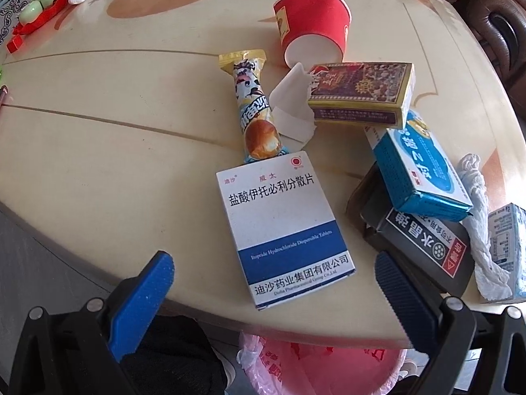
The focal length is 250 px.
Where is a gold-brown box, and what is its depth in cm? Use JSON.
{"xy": [361, 92], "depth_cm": 15.1}
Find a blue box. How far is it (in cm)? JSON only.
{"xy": [418, 166], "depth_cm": 12.6}
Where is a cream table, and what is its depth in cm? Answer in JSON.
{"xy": [114, 133], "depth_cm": 18.0}
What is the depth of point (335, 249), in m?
0.135
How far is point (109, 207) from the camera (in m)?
0.155
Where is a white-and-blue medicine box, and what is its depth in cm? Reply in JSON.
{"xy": [281, 234], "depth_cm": 13.7}
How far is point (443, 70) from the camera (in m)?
0.263
